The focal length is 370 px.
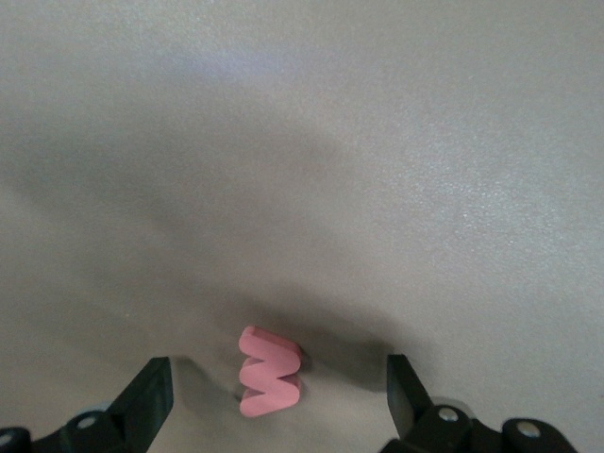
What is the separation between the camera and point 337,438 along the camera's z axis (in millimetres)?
155

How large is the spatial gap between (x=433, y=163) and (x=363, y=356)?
0.081m

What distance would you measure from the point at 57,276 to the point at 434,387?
16.2 cm

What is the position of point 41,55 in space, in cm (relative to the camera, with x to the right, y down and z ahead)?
(-9.8, -6.5, 13.5)

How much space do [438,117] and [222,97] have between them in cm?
8.0

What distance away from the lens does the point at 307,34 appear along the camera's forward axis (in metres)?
0.130

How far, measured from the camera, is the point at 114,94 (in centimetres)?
13.6

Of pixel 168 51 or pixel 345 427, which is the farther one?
pixel 345 427

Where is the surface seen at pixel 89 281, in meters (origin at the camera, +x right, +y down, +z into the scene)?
(-0.088, 0.022, 0.148)

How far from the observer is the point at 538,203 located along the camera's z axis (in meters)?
0.136

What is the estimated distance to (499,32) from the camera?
12.7 cm

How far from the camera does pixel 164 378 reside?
0.467 ft

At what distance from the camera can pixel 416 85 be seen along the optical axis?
13.1 cm

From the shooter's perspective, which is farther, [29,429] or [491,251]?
[29,429]

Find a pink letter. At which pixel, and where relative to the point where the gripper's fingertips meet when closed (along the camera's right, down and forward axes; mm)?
(269, 374), offset (-3, -2, -20)

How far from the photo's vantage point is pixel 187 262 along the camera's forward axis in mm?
145
